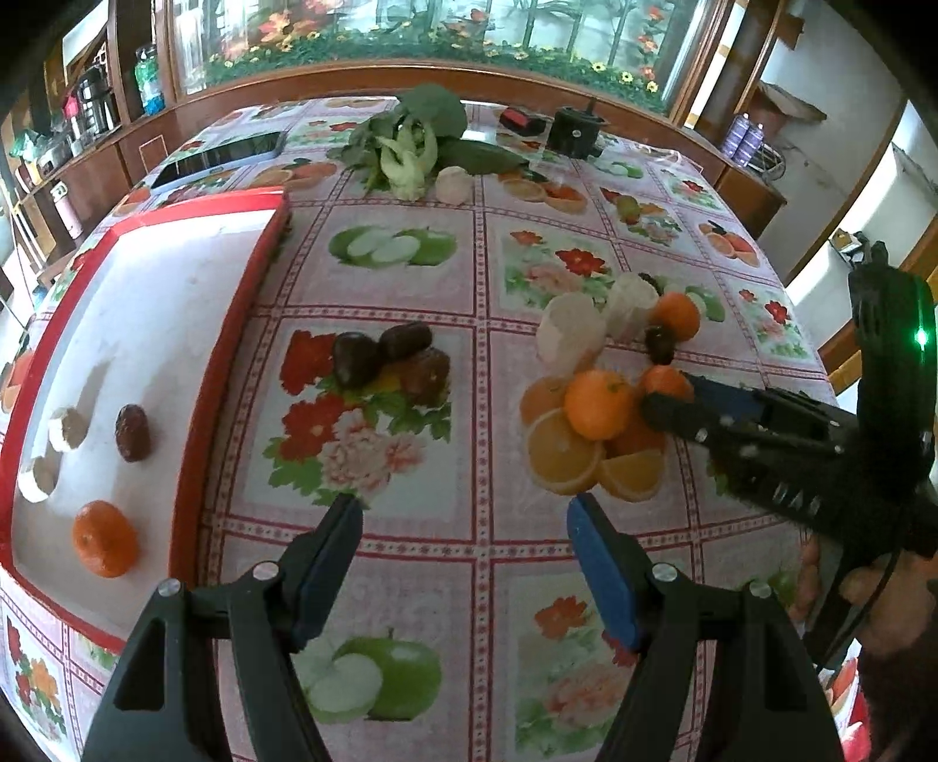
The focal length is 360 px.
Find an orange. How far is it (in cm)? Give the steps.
Position in the image: (561, 459)
Edge pixels: (529, 429), (593, 485)
Apparent span = √((593 − 529)² + (485 − 429)²) = 85 px
Actual span ≈ 4.3 cm
Distance = focal length × actual span / apparent span = 360 × 4.3 / 85 = 18.2 cm
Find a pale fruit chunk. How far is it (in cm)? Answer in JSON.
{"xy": [571, 332], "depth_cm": 17.2}
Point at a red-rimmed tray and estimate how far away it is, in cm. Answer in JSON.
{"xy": [183, 279], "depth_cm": 18.8}
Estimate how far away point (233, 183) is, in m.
0.253
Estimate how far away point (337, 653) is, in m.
0.115
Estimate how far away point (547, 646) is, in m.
0.128
